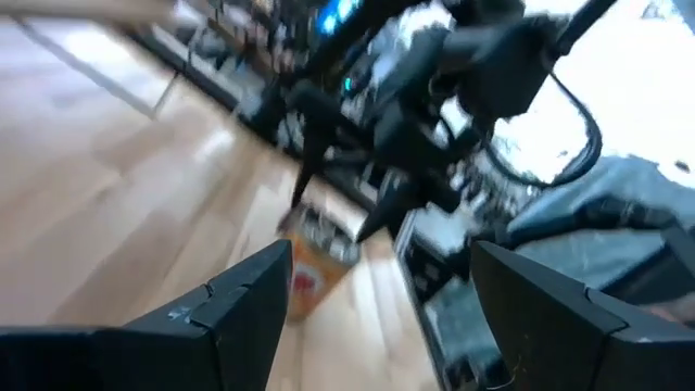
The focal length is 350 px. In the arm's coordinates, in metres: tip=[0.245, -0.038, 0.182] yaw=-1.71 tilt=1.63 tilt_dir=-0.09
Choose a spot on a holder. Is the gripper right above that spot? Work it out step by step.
Holder: pixel (315, 266)
Where the gripper would land: below the picture
Offset right in the picture ≈ 0.036 m
Offset up in the picture ≈ 0.209 m
Picture right, in the arm's axes = (cos(yaw), sin(yaw)) = (cos(-1.71), sin(-1.71)) = (-0.139, -0.990)
Picture up, in the arm's axes = (-sin(yaw), cos(yaw)) = (0.990, -0.139)
Move = offset right × picture right + offset up × picture up = 0.036 × (-0.139, -0.990) + 0.209 × (0.990, -0.139) = (0.202, -0.065) m
New position = tip + move = (0.245, -0.038) + (0.202, -0.065) = (0.447, -0.103) m
Distance to move = √(0.202² + (-0.065)²) = 0.212 m
Lined up (within 0.02 m)? 0.212 ≥ 0.02, so no
